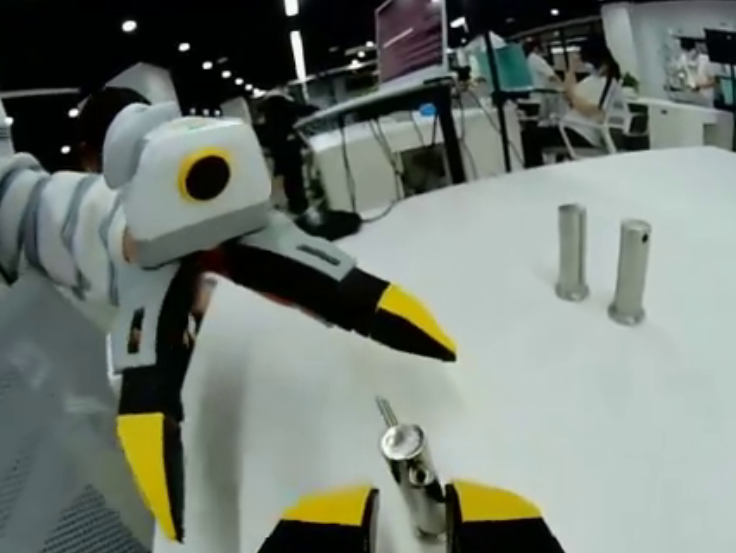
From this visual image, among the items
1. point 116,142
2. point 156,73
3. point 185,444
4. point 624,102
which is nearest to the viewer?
point 116,142

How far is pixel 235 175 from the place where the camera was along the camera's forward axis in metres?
0.160

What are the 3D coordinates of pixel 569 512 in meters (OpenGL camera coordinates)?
(0.077, -0.090, -0.104)

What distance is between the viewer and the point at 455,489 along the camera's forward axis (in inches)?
3.64

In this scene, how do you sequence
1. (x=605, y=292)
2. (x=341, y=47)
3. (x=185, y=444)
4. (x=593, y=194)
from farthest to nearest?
(x=341, y=47) > (x=593, y=194) > (x=605, y=292) > (x=185, y=444)

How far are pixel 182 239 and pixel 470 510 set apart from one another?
16.3 cm

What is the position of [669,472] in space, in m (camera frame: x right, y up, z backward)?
(0.127, -0.079, -0.098)

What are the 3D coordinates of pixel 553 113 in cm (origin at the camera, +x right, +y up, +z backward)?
(112.3, 106.7, -193.1)

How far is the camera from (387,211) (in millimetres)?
496

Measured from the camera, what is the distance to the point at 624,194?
37.8cm

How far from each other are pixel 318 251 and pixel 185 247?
0.071 meters

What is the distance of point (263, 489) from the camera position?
0.509 ft

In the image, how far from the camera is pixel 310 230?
459 millimetres

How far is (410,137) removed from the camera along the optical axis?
1.856m

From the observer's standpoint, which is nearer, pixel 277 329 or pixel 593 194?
pixel 277 329

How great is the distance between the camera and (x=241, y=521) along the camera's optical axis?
14.0 centimetres

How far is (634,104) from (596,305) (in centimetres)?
362.9

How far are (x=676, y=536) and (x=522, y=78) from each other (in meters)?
1.904

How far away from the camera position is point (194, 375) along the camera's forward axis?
0.869ft

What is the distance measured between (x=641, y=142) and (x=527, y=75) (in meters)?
2.102

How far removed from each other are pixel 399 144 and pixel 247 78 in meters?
4.418

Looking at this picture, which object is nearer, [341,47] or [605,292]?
[605,292]

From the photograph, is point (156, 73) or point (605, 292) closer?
point (605, 292)
